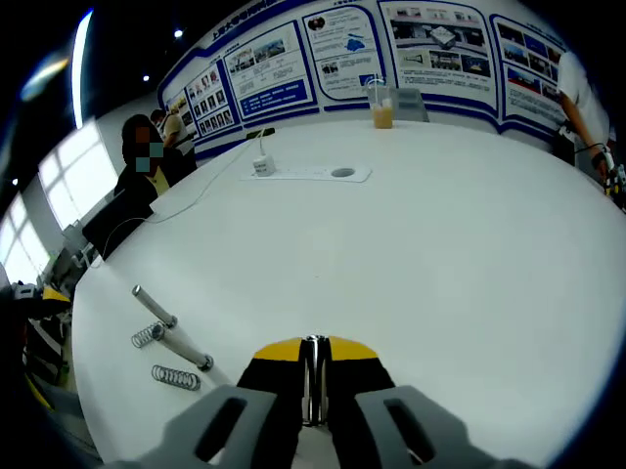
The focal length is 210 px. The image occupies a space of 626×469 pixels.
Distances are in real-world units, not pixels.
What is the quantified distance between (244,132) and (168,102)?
7.595 ft

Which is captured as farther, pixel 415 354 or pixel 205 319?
pixel 205 319

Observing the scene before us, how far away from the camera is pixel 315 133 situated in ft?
2.230

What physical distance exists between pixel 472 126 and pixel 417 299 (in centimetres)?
205.0

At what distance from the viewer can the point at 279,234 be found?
0.242m

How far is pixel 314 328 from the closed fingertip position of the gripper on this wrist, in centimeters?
2.0

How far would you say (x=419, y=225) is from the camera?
205 mm

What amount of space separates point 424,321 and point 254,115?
114.22 inches

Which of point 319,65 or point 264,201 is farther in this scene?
point 319,65

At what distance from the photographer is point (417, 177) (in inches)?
11.35

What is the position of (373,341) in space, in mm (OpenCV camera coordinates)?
(39, 69, 127)

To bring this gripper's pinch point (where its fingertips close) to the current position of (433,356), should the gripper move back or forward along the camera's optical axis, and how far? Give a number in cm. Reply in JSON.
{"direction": "back", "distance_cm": 1.9}

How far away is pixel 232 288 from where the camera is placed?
191mm

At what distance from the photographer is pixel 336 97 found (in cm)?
170.9

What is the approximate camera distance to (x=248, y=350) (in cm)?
13.8

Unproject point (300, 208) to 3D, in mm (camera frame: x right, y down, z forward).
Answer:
(-22, -45, 279)

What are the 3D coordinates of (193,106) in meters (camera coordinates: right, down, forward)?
(-2.135, -2.332, 2.506)

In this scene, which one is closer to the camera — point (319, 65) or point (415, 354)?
point (415, 354)

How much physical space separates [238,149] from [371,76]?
5.053 ft

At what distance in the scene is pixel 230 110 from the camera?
234.6 cm

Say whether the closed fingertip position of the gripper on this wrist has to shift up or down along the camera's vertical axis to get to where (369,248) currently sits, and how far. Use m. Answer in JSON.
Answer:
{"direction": "up", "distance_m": 0.055}

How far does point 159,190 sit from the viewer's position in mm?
750

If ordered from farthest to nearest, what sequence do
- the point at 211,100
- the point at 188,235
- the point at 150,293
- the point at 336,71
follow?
the point at 211,100 > the point at 336,71 > the point at 188,235 > the point at 150,293

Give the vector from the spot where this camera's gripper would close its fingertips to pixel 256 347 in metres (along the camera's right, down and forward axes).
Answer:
(-0.050, 0.020, 0.014)

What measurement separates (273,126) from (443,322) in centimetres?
274.5

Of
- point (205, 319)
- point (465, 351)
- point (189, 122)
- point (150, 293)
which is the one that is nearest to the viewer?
point (465, 351)

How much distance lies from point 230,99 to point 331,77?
1535mm
